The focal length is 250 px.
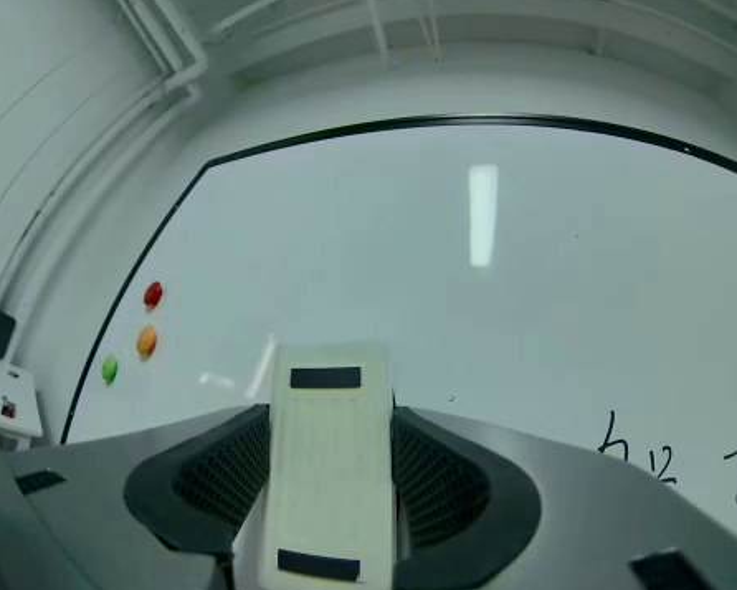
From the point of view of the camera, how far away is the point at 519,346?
0.382 feet

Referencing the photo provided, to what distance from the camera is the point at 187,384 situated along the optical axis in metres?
0.160

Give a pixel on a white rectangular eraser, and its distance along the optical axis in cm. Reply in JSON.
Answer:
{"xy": [331, 471], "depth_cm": 8.3}

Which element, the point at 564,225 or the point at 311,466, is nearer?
the point at 311,466

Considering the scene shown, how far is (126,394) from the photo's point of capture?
17.6 cm

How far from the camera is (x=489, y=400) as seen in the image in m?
0.110

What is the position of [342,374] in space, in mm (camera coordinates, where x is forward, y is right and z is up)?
(102, -10, -33)

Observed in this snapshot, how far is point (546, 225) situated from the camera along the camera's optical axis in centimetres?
13.9

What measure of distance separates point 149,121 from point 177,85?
304 millimetres

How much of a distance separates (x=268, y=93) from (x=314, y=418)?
81.22 inches

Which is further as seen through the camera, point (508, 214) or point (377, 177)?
point (377, 177)

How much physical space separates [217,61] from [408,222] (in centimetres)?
247.0

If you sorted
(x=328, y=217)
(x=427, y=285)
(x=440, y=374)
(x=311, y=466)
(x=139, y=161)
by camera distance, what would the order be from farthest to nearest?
1. (x=139, y=161)
2. (x=328, y=217)
3. (x=427, y=285)
4. (x=440, y=374)
5. (x=311, y=466)

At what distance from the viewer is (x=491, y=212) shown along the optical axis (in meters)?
0.153

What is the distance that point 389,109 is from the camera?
87.0 centimetres

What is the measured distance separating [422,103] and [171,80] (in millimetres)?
1566

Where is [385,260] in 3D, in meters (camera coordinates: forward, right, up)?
(0.160, 0.011, 0.022)

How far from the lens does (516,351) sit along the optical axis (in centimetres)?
11.6

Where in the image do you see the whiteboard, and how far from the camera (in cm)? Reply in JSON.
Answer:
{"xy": [508, 291], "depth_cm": 13.0}
